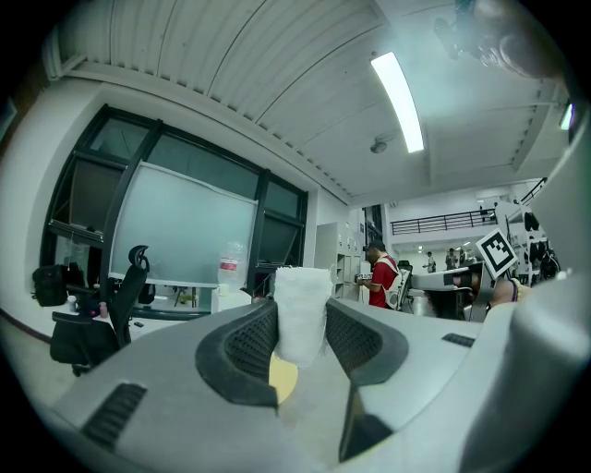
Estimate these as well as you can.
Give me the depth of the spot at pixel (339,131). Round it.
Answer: 156 centimeters
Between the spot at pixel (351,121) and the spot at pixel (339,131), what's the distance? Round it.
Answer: 22 centimeters
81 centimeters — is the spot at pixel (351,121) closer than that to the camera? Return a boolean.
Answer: False
